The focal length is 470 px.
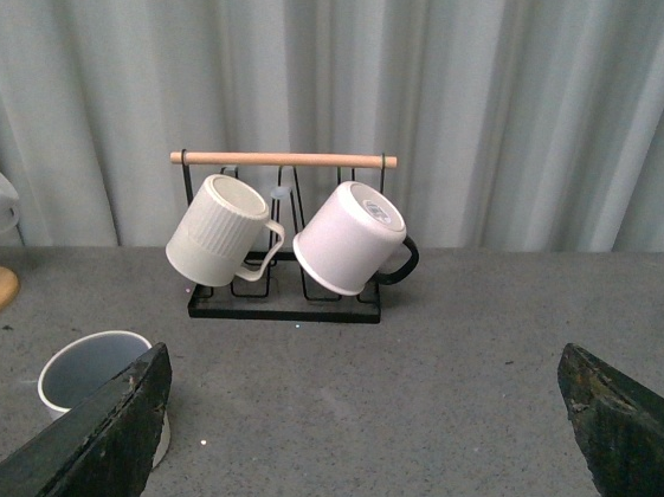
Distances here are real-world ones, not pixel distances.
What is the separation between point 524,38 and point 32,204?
699 mm

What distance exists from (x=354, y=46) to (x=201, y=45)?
18.7cm

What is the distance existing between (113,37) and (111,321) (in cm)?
34.0

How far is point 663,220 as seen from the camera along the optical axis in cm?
70.3

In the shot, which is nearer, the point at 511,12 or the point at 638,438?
the point at 638,438

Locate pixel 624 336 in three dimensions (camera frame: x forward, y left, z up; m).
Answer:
(0.542, -0.332, -0.100)

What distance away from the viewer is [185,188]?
566 mm

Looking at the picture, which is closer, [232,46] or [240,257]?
[240,257]

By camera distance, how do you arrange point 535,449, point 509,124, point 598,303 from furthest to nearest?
point 509,124 → point 598,303 → point 535,449

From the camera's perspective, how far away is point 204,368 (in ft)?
1.579

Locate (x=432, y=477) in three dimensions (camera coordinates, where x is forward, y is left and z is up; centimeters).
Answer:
(38.3, -8.2, -18.6)

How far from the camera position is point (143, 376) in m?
0.083

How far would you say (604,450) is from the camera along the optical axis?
0.282 feet

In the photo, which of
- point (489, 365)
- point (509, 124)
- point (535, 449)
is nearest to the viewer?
point (535, 449)

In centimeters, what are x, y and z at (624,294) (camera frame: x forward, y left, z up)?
(61.9, -37.9, -5.9)

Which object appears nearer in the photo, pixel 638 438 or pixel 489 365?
pixel 638 438

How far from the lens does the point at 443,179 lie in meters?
0.676

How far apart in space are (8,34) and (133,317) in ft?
1.168

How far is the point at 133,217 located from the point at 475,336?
0.502 meters

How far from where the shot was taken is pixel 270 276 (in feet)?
2.050

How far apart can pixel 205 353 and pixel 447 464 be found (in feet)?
0.868

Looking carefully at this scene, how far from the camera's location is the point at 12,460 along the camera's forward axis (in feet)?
0.210

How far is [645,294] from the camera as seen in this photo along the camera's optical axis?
0.617 meters
